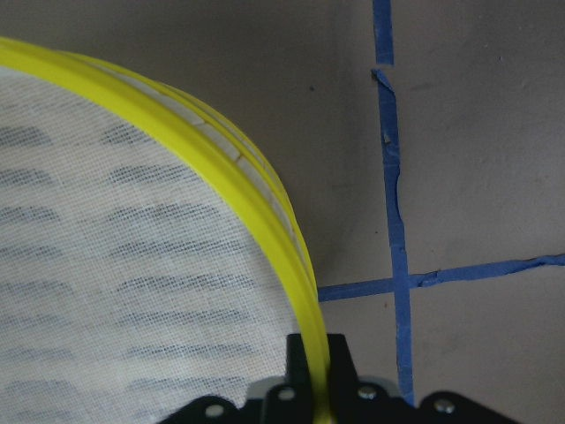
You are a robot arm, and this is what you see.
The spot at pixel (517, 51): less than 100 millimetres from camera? No
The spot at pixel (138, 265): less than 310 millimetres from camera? Yes
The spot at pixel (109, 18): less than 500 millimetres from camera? Yes
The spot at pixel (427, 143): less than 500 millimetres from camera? Yes
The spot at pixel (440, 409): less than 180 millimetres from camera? Yes
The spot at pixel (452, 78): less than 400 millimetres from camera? Yes
